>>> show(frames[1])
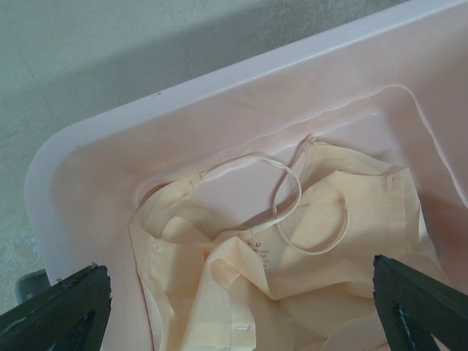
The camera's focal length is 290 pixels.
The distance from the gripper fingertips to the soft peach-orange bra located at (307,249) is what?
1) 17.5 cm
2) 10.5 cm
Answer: 1
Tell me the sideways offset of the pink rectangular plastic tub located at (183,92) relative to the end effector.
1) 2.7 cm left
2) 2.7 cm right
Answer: 1
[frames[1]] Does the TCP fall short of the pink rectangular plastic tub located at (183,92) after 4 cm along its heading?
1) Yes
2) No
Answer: 1
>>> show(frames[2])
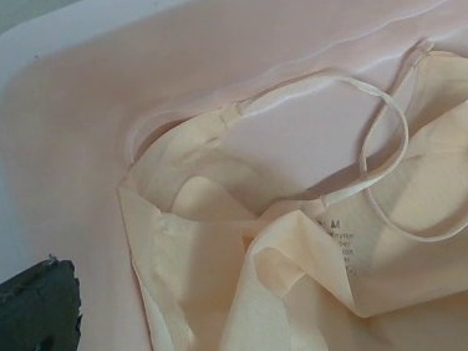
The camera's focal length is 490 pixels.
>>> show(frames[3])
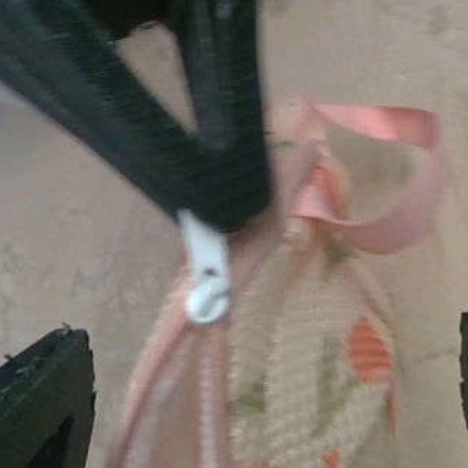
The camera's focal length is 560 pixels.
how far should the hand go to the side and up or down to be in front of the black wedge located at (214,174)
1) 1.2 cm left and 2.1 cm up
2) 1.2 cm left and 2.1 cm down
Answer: 1
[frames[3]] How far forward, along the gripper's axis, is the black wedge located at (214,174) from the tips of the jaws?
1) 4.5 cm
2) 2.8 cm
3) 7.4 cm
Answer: 2
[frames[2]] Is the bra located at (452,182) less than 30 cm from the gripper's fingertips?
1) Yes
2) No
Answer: 1
